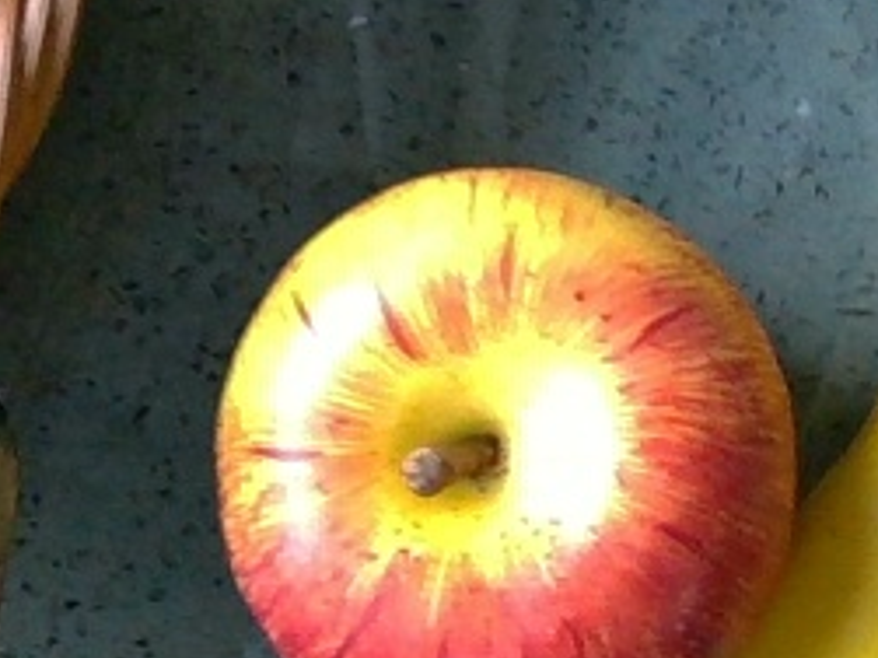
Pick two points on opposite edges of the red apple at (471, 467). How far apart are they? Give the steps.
Real span ≈ 6.7 cm
Edges: (218, 467), (792, 467)
Span in the image = 792 - 218 = 574 px
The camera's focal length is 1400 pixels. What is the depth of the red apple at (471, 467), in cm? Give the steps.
Depth = focal length * real span / span in the image = 1400 * 6.7 / 574 = 16.3 cm
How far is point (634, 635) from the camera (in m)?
0.149
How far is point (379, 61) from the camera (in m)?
0.242
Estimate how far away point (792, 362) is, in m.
0.225
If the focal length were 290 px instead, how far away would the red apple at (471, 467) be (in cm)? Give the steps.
Depth = focal length * real span / span in the image = 290 * 6.7 / 574 = 3.4 cm
